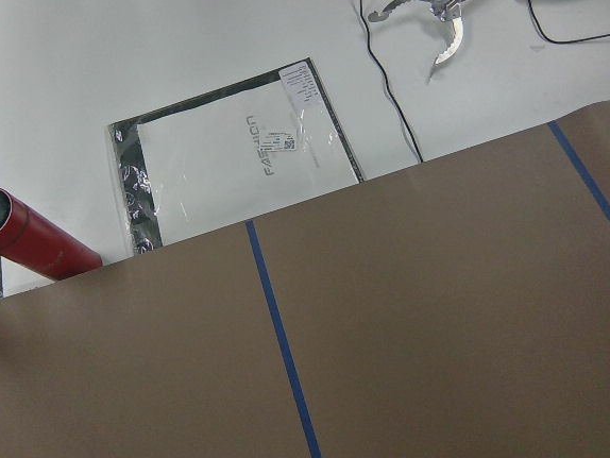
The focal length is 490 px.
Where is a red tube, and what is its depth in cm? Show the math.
Location: (28, 244)
Edges: (14, 262), (44, 218)
Span in pixels = √((44 - 14)² + (262 - 218)²) = 53 px
Real span ≈ 5.9 cm
Distance from the camera = focal length · real span / span in pixels = 490 · 5.9 / 53 = 54.5 cm
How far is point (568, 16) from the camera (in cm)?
80.4
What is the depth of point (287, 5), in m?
0.894
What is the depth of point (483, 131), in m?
0.741
